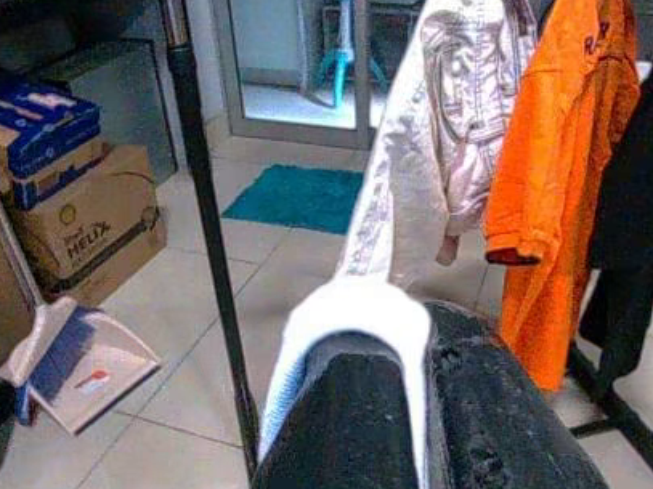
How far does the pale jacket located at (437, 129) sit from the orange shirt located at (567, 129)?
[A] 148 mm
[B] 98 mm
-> A
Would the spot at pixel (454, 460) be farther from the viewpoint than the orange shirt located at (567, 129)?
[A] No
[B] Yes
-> A
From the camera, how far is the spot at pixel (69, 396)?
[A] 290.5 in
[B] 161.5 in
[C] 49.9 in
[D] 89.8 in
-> C
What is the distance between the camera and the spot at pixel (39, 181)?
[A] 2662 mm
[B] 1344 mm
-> B
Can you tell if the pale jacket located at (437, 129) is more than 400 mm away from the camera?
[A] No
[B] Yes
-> B
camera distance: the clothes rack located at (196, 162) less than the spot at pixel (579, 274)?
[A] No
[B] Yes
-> B
